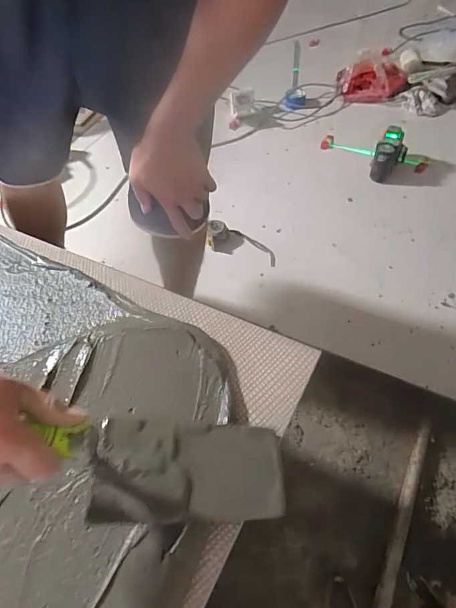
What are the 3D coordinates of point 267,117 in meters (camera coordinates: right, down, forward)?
(0.134, -0.641, 1.386)

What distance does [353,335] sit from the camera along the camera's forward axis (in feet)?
2.873

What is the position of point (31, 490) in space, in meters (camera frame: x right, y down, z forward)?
(-0.199, 0.189, 0.410)

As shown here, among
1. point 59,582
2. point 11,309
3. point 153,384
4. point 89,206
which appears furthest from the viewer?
point 89,206

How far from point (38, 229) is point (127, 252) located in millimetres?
488

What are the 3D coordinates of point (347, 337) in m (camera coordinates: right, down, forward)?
(0.258, 0.073, 0.874)

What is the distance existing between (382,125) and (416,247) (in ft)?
2.024

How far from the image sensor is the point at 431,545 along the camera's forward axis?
704 millimetres

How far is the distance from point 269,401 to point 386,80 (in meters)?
1.348

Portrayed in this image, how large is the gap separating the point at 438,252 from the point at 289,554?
2.502 ft

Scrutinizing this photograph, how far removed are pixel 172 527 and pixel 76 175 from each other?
1.142 metres

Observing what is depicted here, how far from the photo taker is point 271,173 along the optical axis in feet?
4.105

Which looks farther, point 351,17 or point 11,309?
point 351,17

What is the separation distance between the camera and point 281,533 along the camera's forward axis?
710mm

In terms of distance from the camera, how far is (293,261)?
1.027m

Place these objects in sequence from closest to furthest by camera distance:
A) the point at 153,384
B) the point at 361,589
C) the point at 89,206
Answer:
1. the point at 153,384
2. the point at 361,589
3. the point at 89,206

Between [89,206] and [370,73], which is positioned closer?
[89,206]

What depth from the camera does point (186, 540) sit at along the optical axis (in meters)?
0.372

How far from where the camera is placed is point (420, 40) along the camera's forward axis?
162.3 cm

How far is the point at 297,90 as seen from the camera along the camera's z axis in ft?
4.818

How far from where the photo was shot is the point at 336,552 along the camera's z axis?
69.0cm

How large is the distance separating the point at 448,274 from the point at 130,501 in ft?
2.952
